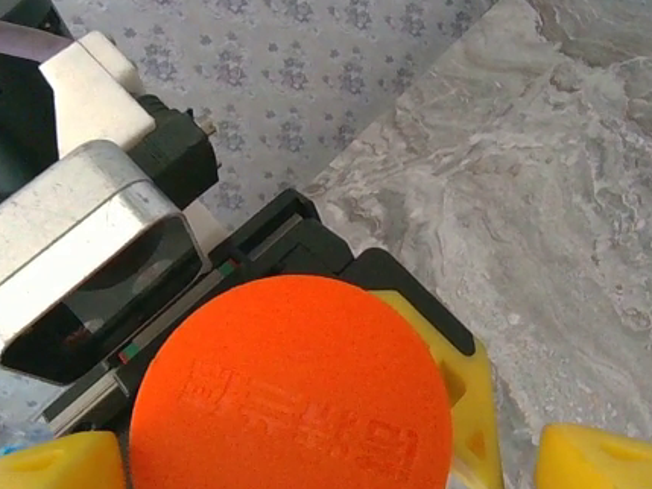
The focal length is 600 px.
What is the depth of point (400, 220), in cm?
64.7
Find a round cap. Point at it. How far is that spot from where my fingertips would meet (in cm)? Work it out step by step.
Where the fingertips would meet: at (329, 456), depth ≈ 9.3 cm
Round cap: at (292, 421), depth ≈ 8.9 cm
Ahead = object depth - fingertip depth = 8.9 - 9.3 = -0.4 cm
Right of the fingertips ≈ -0.6 cm
Down from the fingertips ≈ -0.7 cm
Total distance = √(ahead² + right² + down²) = √((-0.4)² + (-0.6)² + (-0.7)²) = 1.0 cm
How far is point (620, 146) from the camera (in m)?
0.538
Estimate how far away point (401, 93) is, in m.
0.859
